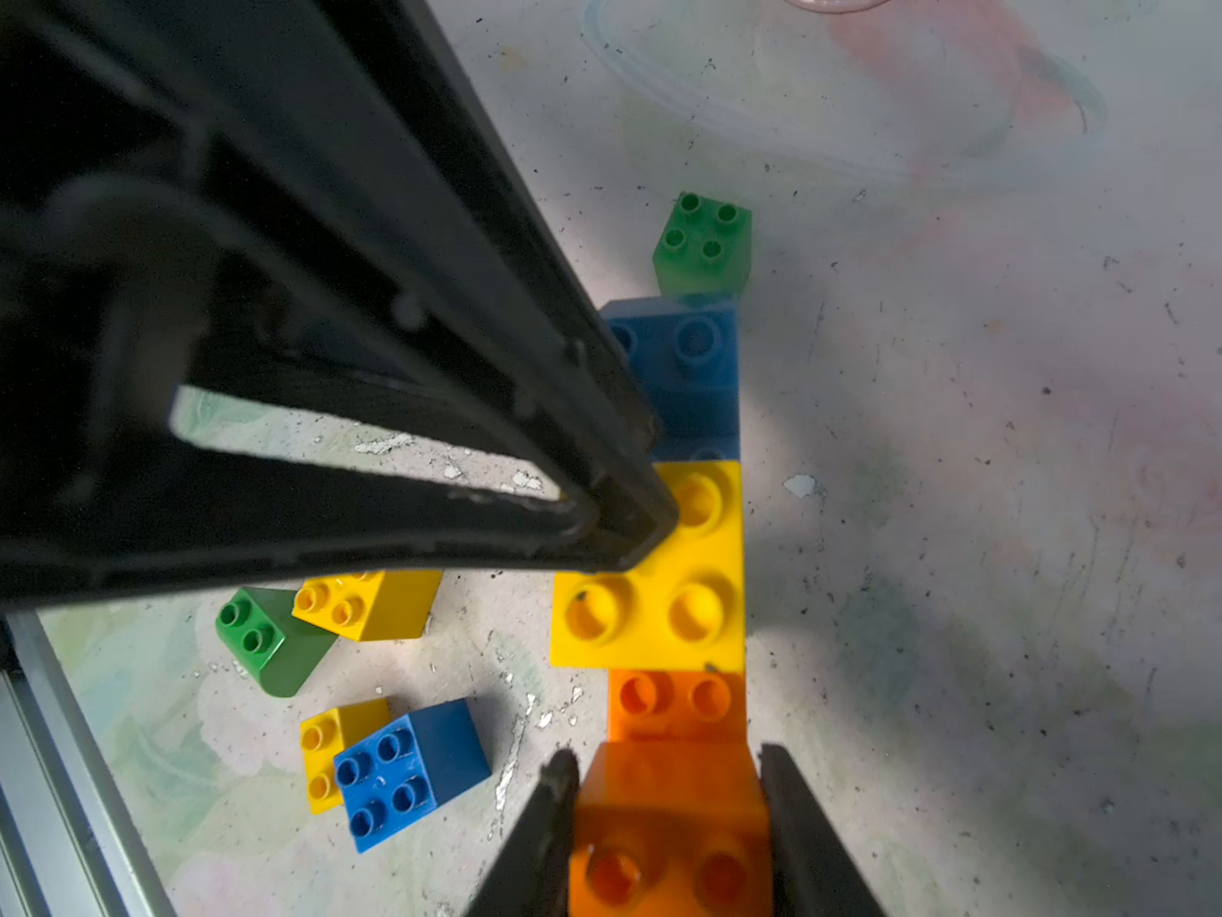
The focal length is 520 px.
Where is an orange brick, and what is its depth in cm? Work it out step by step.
Location: (673, 838)
Edge pixels: (574, 829), (769, 829)
Size in pixels = 769 - 574 = 195 px
Actual size ≈ 2.8 cm
Distance = focal length * actual size / size in pixels = 520 * 2.8 / 195 = 7.5 cm
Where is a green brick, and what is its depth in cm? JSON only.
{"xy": [276, 644], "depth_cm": 20.8}
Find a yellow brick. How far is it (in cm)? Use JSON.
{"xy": [362, 606], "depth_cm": 19.5}
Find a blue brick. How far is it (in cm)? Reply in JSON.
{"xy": [402, 772], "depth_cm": 17.9}
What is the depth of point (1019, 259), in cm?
23.5
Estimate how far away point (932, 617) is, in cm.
20.3
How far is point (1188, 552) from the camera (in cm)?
19.7
